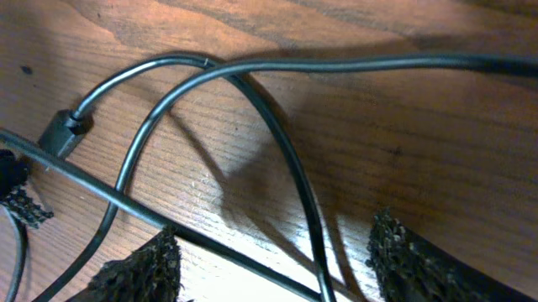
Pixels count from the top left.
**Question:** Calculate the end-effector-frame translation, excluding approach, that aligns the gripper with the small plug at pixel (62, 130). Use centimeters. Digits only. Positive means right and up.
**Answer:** [-10.0, +2.5]

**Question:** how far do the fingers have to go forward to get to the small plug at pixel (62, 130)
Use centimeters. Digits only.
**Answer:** 5.2

